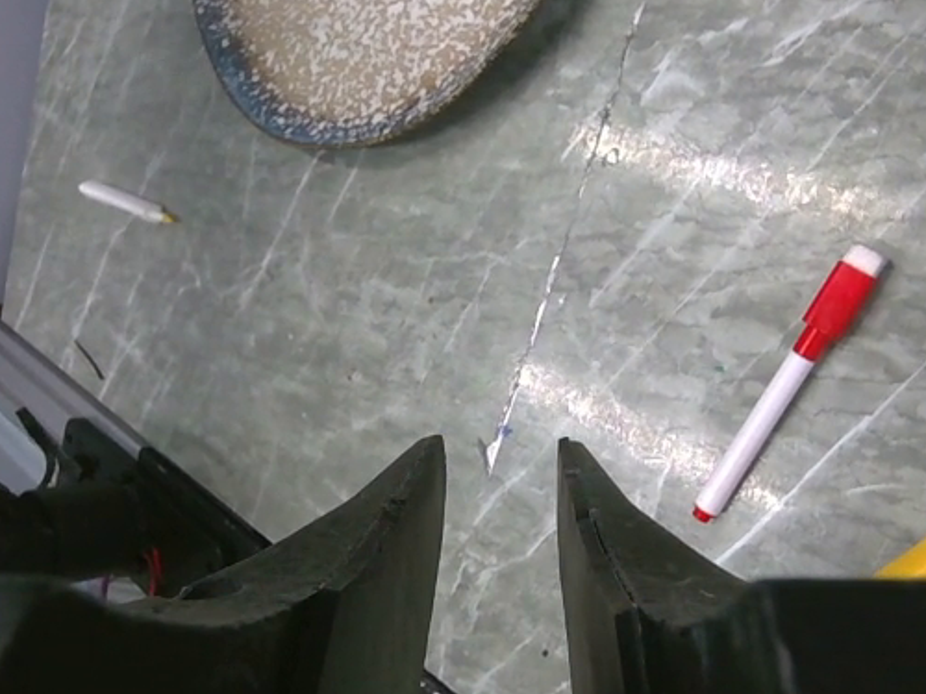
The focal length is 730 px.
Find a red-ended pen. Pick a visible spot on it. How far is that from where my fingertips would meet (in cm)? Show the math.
Where the fingertips would meet: at (497, 456), depth ≈ 14.9 cm
Red-ended pen: at (784, 385), depth ≈ 25.0 cm
Forward = object depth - fingertip depth = 25.0 - 14.9 = 10.1 cm
Right of the fingertips ≈ 9.5 cm
Down from the fingertips ≈ -1.2 cm
Total distance = sqrt(forward^2 + right^2 + down^2) = sqrt(10.1^2 + 9.5^2 + (-1.2)^2) = 13.9 cm
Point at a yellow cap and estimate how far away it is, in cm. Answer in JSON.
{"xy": [923, 557], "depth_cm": 22.9}
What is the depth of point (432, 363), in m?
0.348
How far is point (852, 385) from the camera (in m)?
0.247
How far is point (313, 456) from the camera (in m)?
0.396
